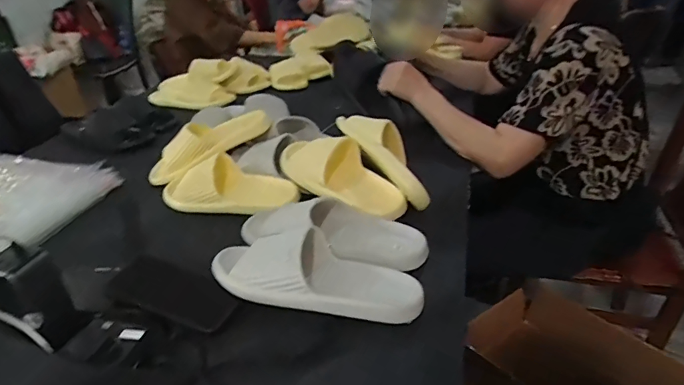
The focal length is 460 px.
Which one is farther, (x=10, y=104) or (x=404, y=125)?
(x=10, y=104)

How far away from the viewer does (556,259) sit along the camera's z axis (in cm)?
113.6

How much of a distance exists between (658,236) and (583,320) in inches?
10.50

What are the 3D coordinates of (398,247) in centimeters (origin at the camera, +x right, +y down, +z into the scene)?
(8.0, 7.8, 64.5)

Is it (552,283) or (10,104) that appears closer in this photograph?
(552,283)

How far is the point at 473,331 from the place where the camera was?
1078mm

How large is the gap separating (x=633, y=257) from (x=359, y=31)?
1.685 meters

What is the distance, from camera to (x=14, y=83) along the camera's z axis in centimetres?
173.1

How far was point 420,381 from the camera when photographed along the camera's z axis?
0.500 metres

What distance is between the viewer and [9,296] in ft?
1.597

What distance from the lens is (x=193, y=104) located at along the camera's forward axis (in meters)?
1.384

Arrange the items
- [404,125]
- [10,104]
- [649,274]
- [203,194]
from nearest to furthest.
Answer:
[203,194], [404,125], [649,274], [10,104]

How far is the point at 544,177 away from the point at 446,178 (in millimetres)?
268

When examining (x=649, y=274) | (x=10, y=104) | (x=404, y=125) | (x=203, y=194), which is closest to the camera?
(x=203, y=194)

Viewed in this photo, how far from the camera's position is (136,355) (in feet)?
1.616

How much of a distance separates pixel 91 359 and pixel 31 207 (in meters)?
0.494

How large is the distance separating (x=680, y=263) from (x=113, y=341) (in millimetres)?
1254

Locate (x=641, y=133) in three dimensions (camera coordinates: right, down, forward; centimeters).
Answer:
(67.3, -13.3, 102.4)

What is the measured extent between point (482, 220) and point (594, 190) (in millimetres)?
250

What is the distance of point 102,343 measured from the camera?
0.490m

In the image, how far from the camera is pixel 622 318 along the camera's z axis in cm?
126.5

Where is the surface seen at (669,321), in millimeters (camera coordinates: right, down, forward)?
(897, 354, 1249)

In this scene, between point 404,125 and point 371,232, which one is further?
point 404,125
